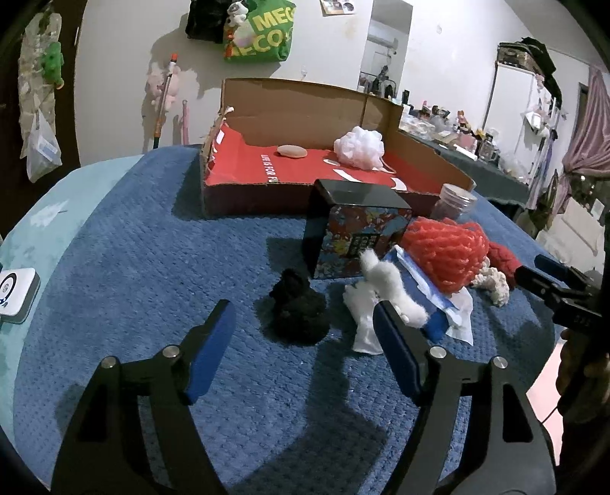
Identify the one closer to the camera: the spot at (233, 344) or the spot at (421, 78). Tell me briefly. The spot at (233, 344) is closer to the camera.
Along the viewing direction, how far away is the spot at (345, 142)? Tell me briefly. 380mm, roughly.
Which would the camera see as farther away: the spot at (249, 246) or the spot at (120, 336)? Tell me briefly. The spot at (249, 246) is deeper.
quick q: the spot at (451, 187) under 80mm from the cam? no
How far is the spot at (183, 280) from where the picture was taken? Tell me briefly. The depth is 153mm.
